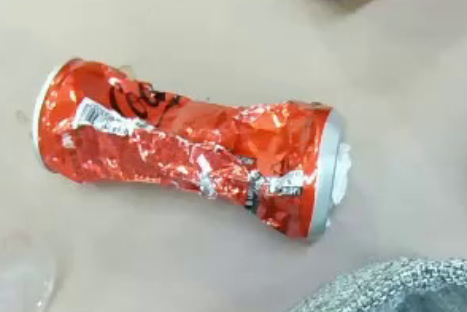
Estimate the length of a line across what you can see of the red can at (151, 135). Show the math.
Physical size ≈ 12.6 cm
Endpoints: (35, 110), (345, 179)
Size in the image = √((345 − 35)² + (179 − 110)²) = 318 px
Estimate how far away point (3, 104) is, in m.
0.282
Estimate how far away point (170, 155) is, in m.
0.217
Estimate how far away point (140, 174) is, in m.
0.224
